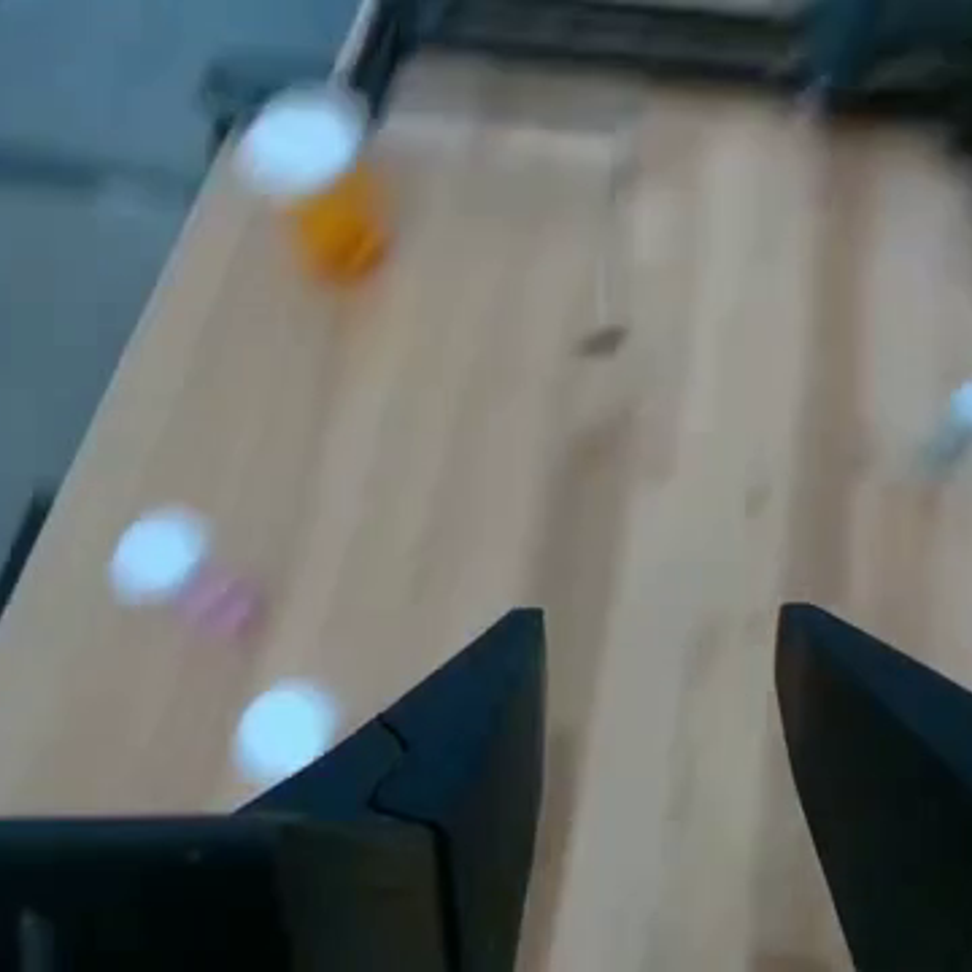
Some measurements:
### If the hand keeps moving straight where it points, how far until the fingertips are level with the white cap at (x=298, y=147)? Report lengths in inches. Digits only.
10.7

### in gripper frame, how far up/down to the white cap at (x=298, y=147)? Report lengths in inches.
up 2.6

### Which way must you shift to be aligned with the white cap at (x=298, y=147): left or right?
left

